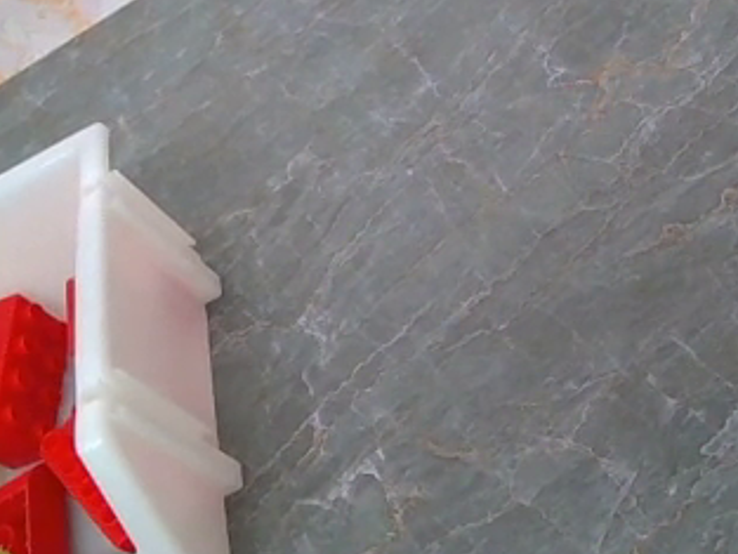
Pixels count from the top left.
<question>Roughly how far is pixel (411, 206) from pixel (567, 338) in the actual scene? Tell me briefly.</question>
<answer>About 9.6 centimetres.</answer>
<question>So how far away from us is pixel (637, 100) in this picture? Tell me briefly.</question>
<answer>About 34.4 centimetres.</answer>
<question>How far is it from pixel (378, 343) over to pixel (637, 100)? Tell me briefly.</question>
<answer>Estimated: 13.6 centimetres.</answer>
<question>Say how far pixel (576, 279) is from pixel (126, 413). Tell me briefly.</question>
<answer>Around 15.2 centimetres, point to point.</answer>
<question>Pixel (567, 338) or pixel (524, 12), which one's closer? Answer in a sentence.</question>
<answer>Pixel (567, 338) is closer.</answer>
